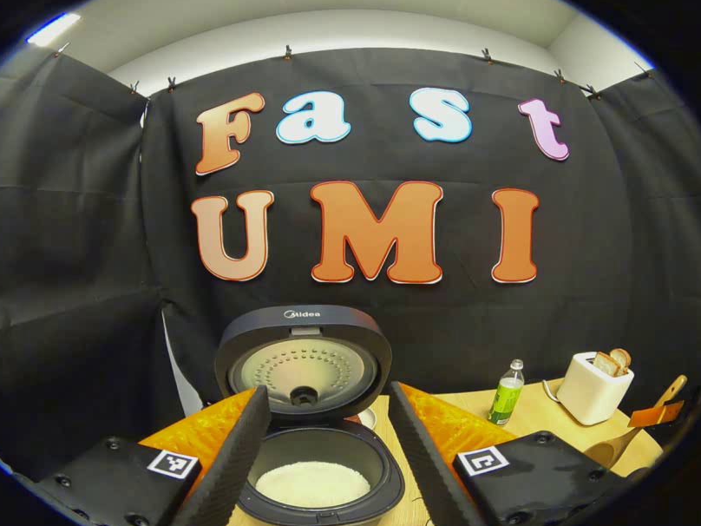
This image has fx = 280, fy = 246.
[request] Estimate the camera's range to the spot at pixel (522, 183). Round it.
[reply] 69 cm
[request] I want to know how far the spot at pixel (223, 432) is from the spot at pixel (134, 275). Round it.
[reply] 102 cm
[request] From the camera, how far is the spot at pixel (407, 316)? Round it.
[reply] 75 cm
[request] Can you tell me whether the spot at pixel (348, 261) or the spot at pixel (223, 432) is closer to the camera?
[reply] the spot at pixel (223, 432)
[request] Could you tell me how far apart the spot at pixel (348, 261) and the spot at pixel (102, 385) really are? Round it.
[reply] 92 cm
[request] In this image, which is closer: the spot at pixel (102, 385) or the spot at pixel (134, 275)?
[reply] the spot at pixel (102, 385)
[request] Judging from the image, how far is the spot at pixel (456, 453) from the spot at pixel (407, 316)? Round it.
[reply] 69 cm
